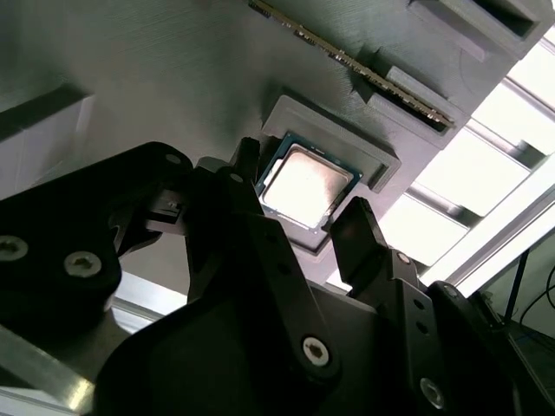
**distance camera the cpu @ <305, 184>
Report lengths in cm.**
Around 14.8 cm

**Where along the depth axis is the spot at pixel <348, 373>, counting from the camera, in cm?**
Around 7.0 cm

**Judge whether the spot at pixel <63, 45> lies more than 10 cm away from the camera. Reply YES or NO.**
YES

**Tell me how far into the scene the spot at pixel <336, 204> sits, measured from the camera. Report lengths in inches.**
Around 6.1 in

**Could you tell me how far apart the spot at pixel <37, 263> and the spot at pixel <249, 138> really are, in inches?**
Around 3.7 in

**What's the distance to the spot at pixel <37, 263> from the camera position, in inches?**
Around 2.4 in

